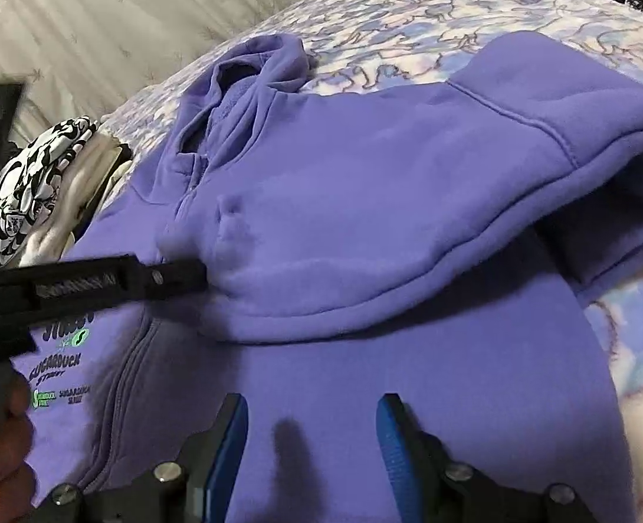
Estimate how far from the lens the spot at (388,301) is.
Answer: 13.5 cm
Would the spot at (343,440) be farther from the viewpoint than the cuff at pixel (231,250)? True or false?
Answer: false
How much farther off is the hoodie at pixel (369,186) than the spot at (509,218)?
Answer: 6.2 cm
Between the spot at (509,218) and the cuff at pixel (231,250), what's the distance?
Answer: 13.0 cm
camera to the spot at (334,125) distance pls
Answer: 26.6 cm
